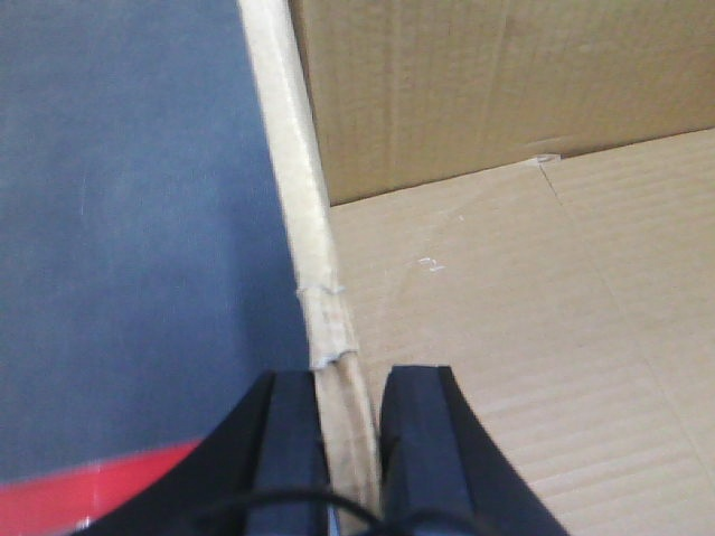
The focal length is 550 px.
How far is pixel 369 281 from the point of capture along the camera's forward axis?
31.2 centimetres

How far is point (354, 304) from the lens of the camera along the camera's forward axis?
1.010 ft

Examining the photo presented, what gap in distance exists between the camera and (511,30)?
250 millimetres

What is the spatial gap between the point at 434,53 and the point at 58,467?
0.375 m

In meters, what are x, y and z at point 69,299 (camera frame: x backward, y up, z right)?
(-0.461, -0.026, -0.241)

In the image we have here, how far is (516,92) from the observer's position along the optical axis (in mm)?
286

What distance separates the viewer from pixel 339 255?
1.060 ft

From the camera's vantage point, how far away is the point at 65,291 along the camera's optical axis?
465 mm

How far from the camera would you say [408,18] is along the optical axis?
0.231m

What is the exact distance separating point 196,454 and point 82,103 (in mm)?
609

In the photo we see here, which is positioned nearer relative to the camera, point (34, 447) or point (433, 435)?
point (433, 435)

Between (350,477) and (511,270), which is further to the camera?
(511,270)

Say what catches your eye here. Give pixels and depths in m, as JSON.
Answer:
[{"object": "carton", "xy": [504, 336], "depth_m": 0.293}]

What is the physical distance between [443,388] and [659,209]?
0.289 m

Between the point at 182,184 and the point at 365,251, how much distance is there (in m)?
0.270

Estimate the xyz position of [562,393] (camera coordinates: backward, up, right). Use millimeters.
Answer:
(-281, -62, 102)

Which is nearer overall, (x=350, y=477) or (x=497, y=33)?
(x=350, y=477)

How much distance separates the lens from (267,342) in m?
0.378
